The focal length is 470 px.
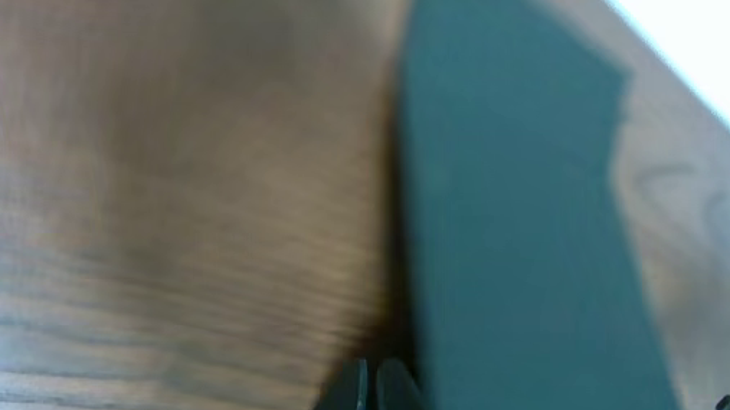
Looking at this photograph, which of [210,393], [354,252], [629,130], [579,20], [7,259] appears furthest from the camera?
[629,130]

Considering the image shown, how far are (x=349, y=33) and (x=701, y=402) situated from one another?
511 millimetres

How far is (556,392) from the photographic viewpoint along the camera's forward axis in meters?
0.200

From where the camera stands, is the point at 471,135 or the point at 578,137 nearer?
the point at 471,135

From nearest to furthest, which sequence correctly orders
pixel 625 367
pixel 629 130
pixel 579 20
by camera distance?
1. pixel 625 367
2. pixel 579 20
3. pixel 629 130

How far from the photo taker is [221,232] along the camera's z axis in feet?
0.578

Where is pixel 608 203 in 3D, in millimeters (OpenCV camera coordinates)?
(163, -1, 310)

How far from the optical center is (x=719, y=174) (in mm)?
451

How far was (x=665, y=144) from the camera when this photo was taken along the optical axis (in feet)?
1.251

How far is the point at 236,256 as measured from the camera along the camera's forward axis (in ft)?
0.590

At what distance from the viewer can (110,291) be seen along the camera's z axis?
0.511ft

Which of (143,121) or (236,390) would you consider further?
(236,390)

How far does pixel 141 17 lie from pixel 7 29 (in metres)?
0.037

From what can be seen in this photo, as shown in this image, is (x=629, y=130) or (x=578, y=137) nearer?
(x=578, y=137)

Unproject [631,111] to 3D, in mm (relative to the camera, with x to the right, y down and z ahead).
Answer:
(198, -70, 346)

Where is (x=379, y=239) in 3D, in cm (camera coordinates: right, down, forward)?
(0.7, 1.6, 21.9)

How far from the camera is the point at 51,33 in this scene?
5.63 inches

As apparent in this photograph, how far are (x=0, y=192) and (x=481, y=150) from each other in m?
0.202

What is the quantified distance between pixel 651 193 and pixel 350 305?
0.291 m

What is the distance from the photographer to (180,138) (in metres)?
0.166

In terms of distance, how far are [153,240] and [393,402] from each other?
12.1 centimetres

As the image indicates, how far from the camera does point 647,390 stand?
24.3cm
